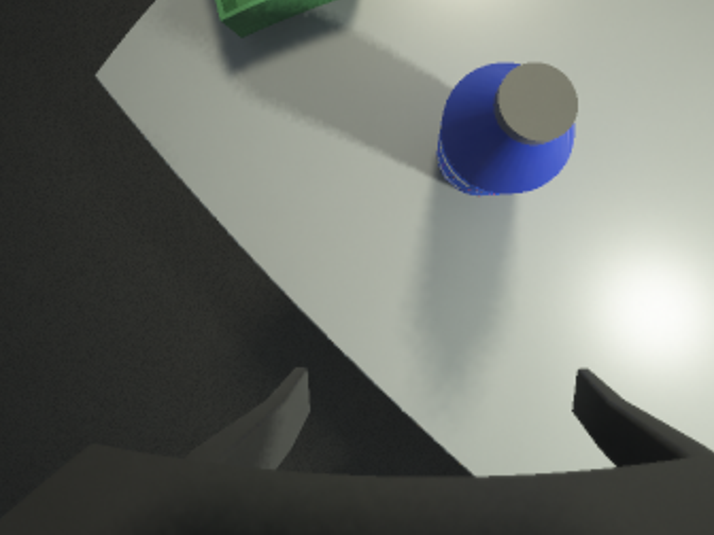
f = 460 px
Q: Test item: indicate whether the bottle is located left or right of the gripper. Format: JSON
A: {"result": "right"}
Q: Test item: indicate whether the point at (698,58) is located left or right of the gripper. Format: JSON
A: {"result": "right"}
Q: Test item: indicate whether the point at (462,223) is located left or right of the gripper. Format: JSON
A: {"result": "right"}
